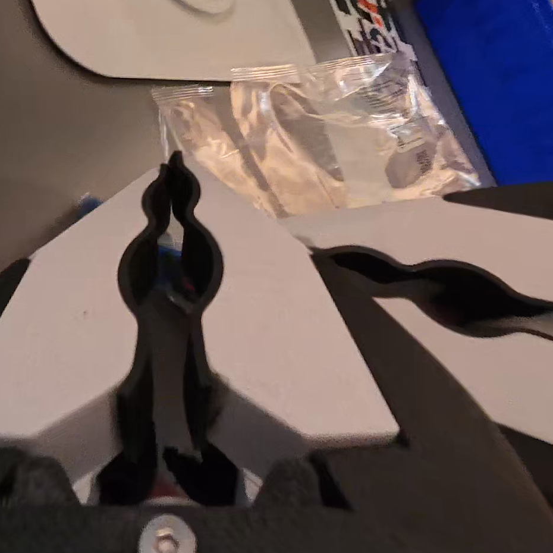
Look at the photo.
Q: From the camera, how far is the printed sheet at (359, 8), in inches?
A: 18.1 inches
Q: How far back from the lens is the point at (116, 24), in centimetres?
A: 20.4 centimetres
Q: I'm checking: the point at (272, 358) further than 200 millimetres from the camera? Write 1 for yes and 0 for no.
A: 0
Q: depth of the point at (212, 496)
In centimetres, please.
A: 17.9 centimetres
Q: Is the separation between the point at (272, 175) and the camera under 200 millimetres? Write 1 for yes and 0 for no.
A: 0
